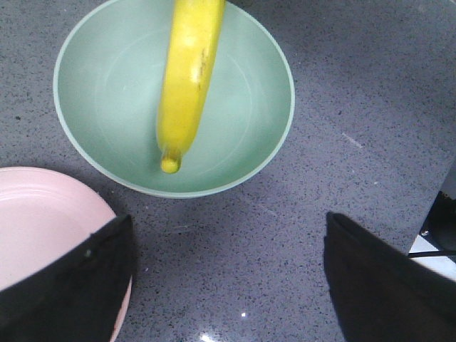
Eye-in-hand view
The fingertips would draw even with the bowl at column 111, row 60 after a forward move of 9.8 inches.
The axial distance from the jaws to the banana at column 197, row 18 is 9.4 inches.
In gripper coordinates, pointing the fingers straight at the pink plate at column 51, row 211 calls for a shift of 6.0 inches to the left and 3.3 inches down.
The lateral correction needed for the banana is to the left.
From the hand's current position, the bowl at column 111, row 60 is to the left.
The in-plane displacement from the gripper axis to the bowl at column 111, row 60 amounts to 4.2 inches to the left and 1.6 inches up.
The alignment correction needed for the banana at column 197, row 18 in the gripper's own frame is 0.9 inches to the left and 3.0 inches up.
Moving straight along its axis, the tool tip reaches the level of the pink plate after 7.1 inches.
